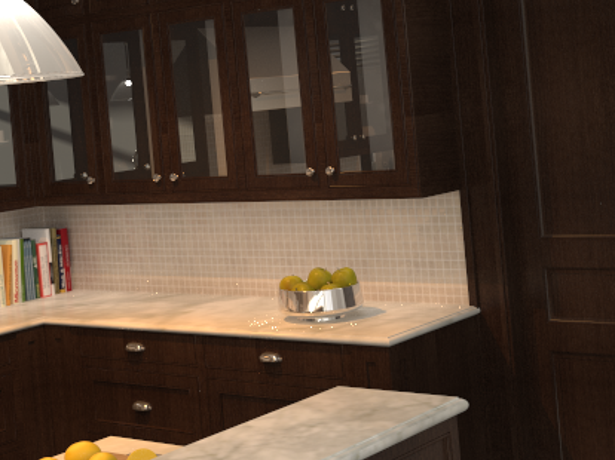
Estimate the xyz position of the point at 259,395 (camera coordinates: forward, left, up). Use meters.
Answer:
(4.84, 0.18, -0.60)

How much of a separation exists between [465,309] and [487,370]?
25 cm

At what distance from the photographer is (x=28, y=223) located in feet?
20.3

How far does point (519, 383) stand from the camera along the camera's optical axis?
16.2 feet

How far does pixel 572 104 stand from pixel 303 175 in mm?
1008

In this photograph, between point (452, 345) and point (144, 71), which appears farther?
point (144, 71)

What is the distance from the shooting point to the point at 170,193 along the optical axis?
536 cm

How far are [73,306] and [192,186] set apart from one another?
0.84m

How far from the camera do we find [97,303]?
570 cm

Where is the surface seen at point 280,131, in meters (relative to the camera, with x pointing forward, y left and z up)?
(5.00, 0.11, 0.38)

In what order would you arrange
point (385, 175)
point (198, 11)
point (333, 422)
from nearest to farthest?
1. point (333, 422)
2. point (385, 175)
3. point (198, 11)

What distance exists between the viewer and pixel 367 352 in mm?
4516

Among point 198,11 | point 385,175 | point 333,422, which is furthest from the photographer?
point 198,11

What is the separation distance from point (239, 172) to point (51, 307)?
1.15m

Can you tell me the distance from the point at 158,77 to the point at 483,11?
4.51 ft

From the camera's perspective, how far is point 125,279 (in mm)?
5993

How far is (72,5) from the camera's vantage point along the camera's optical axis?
18.2ft

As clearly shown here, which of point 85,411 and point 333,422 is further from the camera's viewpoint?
point 85,411

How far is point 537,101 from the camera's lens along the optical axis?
4.80 m

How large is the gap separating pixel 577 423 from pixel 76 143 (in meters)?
2.36

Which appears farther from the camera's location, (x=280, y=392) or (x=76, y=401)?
(x=76, y=401)

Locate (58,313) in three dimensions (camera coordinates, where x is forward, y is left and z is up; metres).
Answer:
(5.50, 1.05, -0.35)

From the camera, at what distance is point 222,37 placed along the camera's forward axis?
510cm
